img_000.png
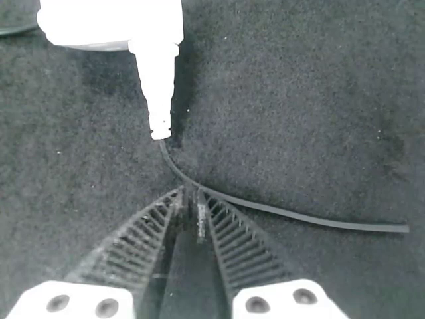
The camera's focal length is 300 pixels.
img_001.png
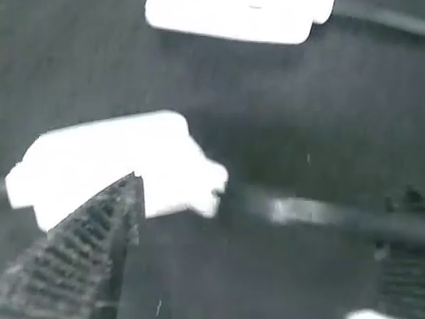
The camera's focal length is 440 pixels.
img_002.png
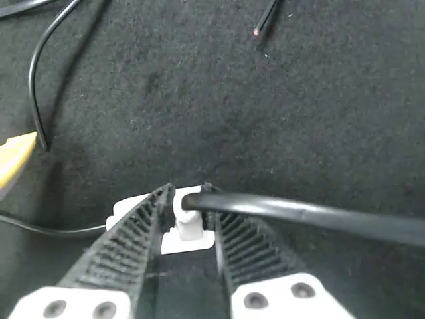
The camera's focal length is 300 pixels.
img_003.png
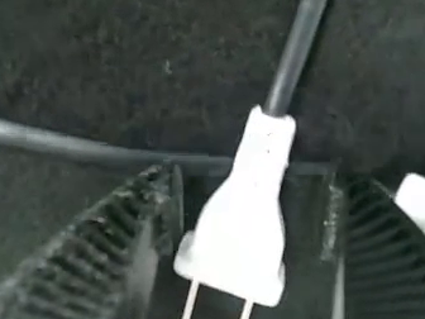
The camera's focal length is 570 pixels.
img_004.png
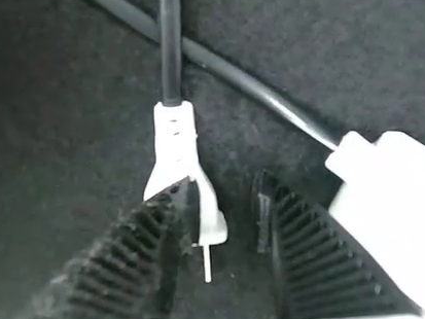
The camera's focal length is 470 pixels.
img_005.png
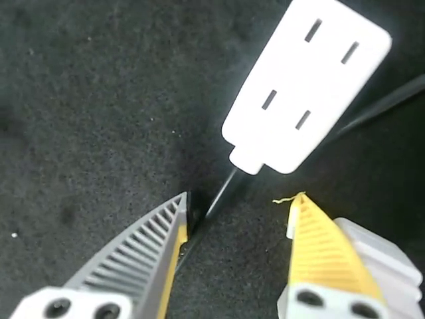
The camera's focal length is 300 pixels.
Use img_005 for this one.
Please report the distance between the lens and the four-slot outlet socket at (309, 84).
89 millimetres.
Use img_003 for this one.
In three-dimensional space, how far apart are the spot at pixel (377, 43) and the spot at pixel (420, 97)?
14 millimetres.
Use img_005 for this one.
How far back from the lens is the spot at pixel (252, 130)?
96 millimetres.
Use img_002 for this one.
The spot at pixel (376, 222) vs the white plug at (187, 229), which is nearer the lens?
The spot at pixel (376, 222).
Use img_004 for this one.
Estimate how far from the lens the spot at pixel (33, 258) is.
140 millimetres.
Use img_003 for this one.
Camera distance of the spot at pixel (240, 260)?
118 millimetres.
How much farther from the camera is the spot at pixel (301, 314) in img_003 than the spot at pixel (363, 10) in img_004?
39 millimetres.
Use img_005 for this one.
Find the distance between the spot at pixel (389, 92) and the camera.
103 millimetres.
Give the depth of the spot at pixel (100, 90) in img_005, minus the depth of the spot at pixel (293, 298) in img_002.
42 millimetres.
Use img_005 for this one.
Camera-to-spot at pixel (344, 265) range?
85 millimetres.
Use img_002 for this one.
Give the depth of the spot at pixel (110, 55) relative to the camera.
172 millimetres.
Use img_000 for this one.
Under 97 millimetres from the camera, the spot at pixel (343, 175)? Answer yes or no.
No.
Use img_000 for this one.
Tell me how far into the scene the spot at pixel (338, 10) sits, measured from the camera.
147 millimetres.
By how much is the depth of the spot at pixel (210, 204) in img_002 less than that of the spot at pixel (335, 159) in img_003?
28 millimetres.
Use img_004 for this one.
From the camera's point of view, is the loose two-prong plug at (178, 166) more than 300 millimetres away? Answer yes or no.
No.
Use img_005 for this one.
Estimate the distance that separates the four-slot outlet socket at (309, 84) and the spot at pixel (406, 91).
40 millimetres.
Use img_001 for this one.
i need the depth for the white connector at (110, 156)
136 millimetres.
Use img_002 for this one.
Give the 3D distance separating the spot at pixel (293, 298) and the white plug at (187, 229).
55 millimetres.
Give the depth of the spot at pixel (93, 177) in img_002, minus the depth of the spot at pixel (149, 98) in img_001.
25 millimetres.
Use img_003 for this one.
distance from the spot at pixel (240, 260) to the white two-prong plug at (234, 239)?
4 millimetres.
